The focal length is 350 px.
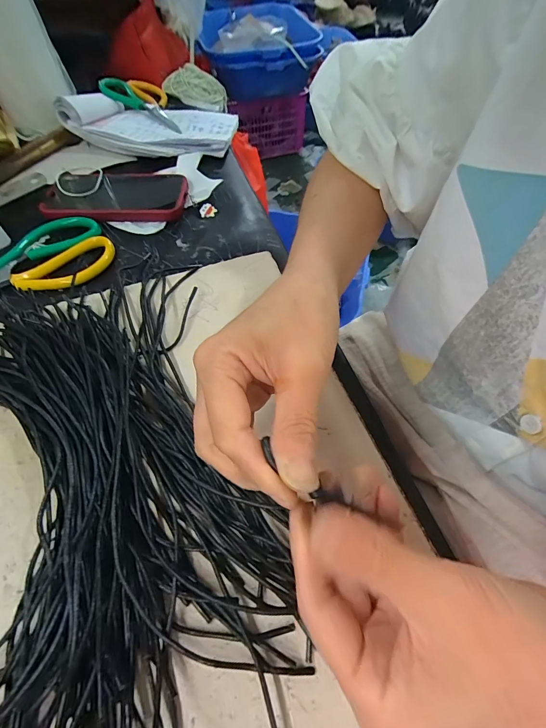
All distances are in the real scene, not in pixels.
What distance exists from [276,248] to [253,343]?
0.257m

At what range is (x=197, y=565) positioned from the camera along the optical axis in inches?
7.96

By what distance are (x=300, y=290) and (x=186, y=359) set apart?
139 millimetres

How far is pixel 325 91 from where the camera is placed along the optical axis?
0.271 meters

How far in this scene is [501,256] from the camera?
8.33 inches

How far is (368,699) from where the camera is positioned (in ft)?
0.380

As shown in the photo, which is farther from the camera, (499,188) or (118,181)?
(118,181)

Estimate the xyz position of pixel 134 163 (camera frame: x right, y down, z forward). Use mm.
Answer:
(-197, -283, 488)

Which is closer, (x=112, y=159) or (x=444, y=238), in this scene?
(x=444, y=238)

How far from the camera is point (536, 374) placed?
21.5cm

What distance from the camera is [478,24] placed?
189 millimetres

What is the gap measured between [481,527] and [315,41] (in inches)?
95.82

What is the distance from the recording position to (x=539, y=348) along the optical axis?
211mm

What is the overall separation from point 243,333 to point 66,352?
174 millimetres

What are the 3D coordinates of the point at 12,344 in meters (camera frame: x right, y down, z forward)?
(-0.200, -0.015, 0.265)

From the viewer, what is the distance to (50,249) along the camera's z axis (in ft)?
1.225

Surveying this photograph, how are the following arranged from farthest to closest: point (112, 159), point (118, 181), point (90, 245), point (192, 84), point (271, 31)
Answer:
point (271, 31) → point (192, 84) → point (112, 159) → point (118, 181) → point (90, 245)

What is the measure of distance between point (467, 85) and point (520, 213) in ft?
0.276

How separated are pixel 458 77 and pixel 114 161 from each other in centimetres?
45.1

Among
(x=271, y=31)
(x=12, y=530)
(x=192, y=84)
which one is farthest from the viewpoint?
(x=271, y=31)

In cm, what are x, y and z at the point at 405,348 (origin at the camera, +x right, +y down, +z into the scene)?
(12.0, -1.4, 31.2)

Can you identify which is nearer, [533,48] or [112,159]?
[533,48]

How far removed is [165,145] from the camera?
48.3 centimetres
